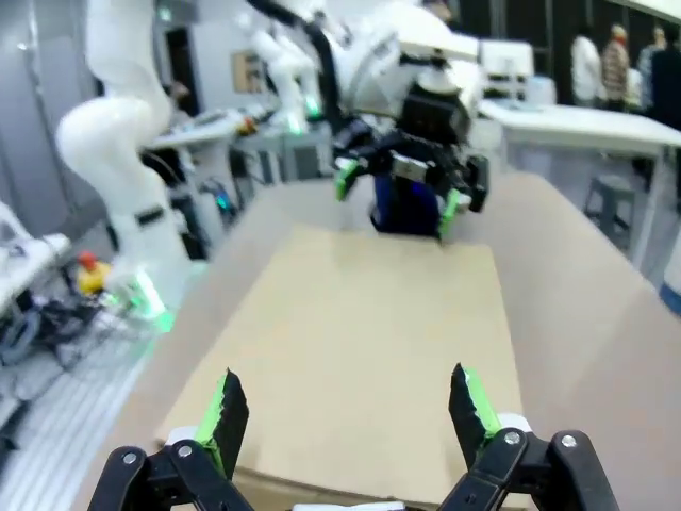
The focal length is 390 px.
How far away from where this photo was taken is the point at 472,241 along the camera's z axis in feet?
1.720

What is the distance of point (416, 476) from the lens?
0.153 meters

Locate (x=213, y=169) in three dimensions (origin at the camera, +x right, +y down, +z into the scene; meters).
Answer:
(-0.776, -0.586, 2.236)

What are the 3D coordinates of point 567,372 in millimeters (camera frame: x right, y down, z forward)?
(205, 96, 299)

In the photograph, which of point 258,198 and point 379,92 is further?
point 258,198

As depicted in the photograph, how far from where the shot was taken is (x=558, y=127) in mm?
1259

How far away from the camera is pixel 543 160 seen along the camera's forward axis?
12.773 feet

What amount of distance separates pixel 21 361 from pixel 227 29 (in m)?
5.686

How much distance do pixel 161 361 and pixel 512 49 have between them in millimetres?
5010

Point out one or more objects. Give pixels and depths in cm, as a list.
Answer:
- flat lid (372, 320): 24.7 cm

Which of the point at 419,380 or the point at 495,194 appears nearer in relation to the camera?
the point at 419,380

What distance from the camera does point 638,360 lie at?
289 mm

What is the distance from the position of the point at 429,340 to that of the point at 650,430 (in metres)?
0.220

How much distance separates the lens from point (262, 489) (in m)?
0.162

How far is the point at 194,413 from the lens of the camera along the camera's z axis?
0.534ft

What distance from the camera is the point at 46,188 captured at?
254.4 cm

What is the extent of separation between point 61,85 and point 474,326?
368.5cm

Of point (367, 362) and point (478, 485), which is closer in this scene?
point (478, 485)
